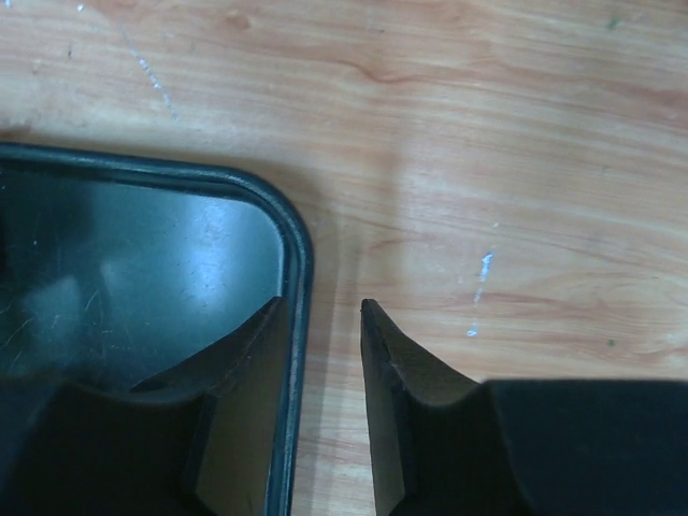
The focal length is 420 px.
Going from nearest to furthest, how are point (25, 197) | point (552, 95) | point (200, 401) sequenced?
point (200, 401)
point (552, 95)
point (25, 197)

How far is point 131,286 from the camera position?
0.641ft

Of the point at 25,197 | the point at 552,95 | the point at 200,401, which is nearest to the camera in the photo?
the point at 200,401

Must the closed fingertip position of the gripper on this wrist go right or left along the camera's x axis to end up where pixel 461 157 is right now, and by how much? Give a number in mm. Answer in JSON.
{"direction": "right", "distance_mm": 56}

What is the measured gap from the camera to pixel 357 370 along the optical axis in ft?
0.67

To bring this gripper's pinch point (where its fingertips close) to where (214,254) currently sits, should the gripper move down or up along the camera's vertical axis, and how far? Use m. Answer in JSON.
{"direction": "up", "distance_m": 0.020}

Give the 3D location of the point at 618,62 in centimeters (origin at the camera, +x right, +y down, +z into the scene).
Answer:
(10.7, -7.4, 15.9)

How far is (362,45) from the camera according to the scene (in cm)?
16.2

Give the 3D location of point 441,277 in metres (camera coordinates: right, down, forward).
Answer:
(0.045, 0.010, 0.188)

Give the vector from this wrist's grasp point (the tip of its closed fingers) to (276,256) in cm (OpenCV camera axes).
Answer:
(-2.2, -1.9, 3.9)

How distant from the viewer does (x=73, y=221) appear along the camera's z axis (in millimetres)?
186

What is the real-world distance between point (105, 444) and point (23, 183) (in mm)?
189

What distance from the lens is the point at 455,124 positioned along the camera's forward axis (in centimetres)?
16.9

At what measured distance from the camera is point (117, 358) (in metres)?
0.21

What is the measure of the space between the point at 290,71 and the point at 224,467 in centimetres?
14.5

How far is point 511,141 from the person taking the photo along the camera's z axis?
0.17 meters

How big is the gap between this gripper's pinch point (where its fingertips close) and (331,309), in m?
0.05

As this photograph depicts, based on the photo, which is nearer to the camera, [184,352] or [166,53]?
[166,53]

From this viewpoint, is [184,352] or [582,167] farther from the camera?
[184,352]

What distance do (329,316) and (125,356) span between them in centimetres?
10.6

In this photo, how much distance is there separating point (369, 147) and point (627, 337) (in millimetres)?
147

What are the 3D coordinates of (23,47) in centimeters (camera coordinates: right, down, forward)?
(-13.0, -8.5, 16.9)

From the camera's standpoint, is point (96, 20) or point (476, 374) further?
point (476, 374)

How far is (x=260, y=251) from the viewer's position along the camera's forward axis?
18.8 centimetres

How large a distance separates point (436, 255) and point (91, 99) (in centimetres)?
16.1

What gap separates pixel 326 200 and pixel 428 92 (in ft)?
0.20

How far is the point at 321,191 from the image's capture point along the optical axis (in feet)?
0.59
